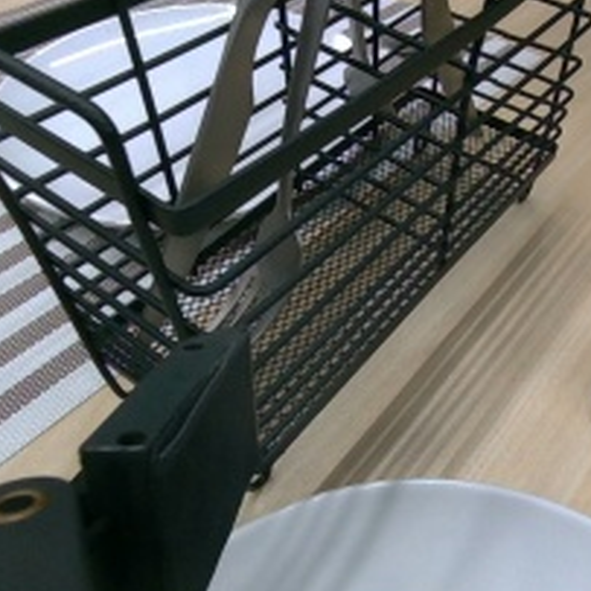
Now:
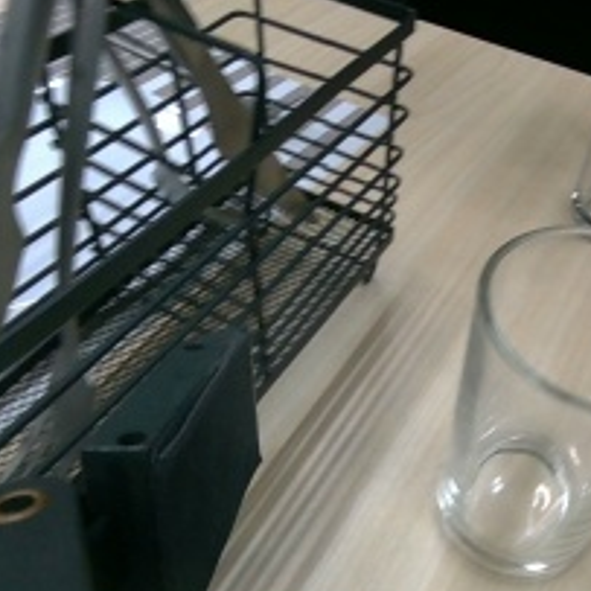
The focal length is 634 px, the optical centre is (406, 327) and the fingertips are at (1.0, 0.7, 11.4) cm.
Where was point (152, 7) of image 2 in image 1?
out of view
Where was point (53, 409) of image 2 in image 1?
[265, 261]
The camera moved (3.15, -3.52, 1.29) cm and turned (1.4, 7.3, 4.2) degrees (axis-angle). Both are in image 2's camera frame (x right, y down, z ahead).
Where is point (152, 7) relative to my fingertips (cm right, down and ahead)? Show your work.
Same point in image 1: out of view, so can't triangulate
Estimated depth ≈ 15.6 cm
Right of the camera = (x − centre x) × depth / focal length = (152 − 406) × 15.6 / 634 = -6.2 cm
Down from the camera = (y − centre y) × depth / focal length = (7 − 327) × 15.6 / 634 = -7.9 cm
From the fingertips = (right, down, depth) − fingertips = (-6.2, -7.9, 15.6) − (1.0, 0.7, 11.4) = (-7.2, -8.6, 4.2) cm
Would closing now pinch that exact spot? no
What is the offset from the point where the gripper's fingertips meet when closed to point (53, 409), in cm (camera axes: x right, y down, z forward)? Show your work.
Same point in image 1: (265, 261)
Lens distortion: small
With the camera's turn undone = (265, 261) rotated by (-1.4, -7.3, -4.2) degrees = (174, 288)
Parallax in x = 174 − 53 = 121 px
Pixels from centre = 174 − 406 = -232 px
Depth = (focal length × move right − pixels from centre × move ahead) / parallax = (634 × 3.15 − (-232) × 1.29) / 121 = (1997.1 − (-299.28)) / 121 = 2296.38 / 121 = 19.0 cm
Right of the camera = (x − centre x) × depth / focal length = (53 − 406) × 19.0 / 634 = -10.6 cm
Down from the camera = (y − centre y) × depth / focal length = (409 − 327) × 19.0 / 634 = 2.5 cm
From the fingertips = (right, down, depth) − fingertips = (-10.6, 2.5, 19.0) − (1.0, 0.7, 11.4) = (-11.6, 1.8, 7.6) cm
Would closing now pinch that exact spot? no
